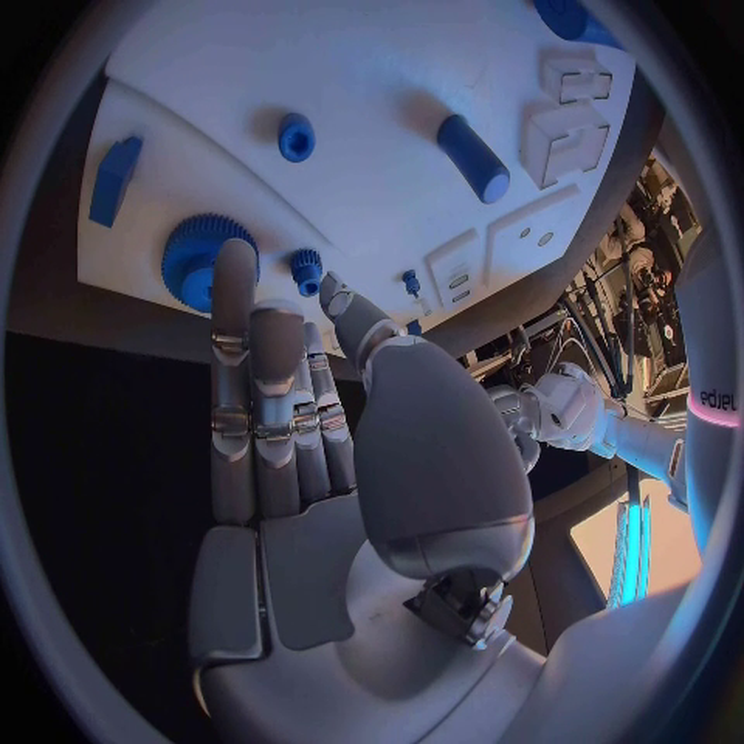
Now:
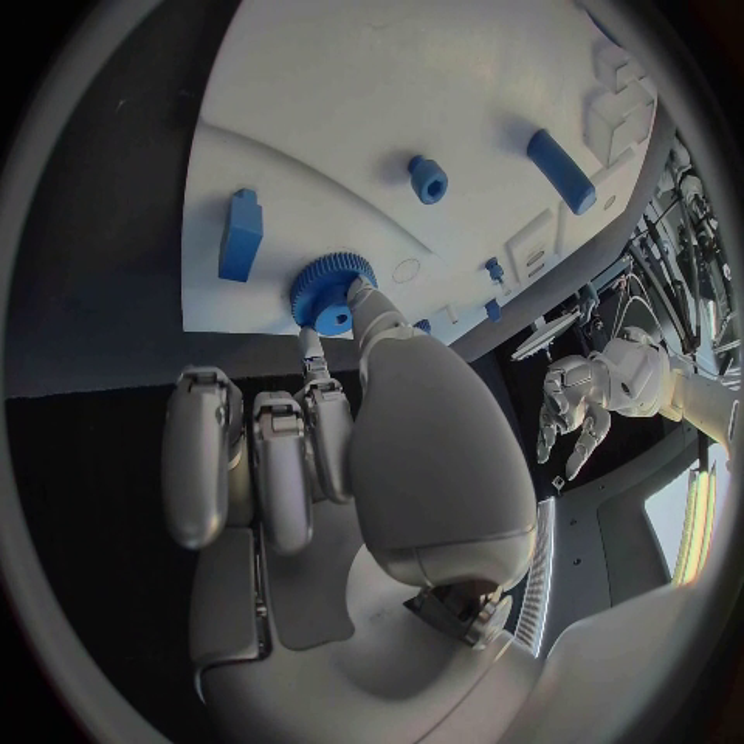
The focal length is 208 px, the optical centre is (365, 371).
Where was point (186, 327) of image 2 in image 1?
[79, 277]
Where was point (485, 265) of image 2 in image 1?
[402, 277]
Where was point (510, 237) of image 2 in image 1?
[429, 252]
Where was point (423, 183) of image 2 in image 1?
[284, 134]
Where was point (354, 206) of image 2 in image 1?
[233, 169]
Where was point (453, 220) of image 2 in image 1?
[350, 206]
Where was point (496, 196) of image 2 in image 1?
[405, 188]
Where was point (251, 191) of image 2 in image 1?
[136, 138]
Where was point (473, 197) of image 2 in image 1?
[374, 182]
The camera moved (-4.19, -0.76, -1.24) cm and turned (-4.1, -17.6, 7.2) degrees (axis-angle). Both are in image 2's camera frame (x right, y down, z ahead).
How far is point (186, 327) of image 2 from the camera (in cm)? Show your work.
Same point in image 1: (79, 277)
Lens distortion: too large to triangulate
Depth: about 10.8 cm
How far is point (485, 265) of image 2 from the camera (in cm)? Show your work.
Same point in image 1: (402, 277)
Lens distortion: too large to triangulate
Depth: about 17.8 cm
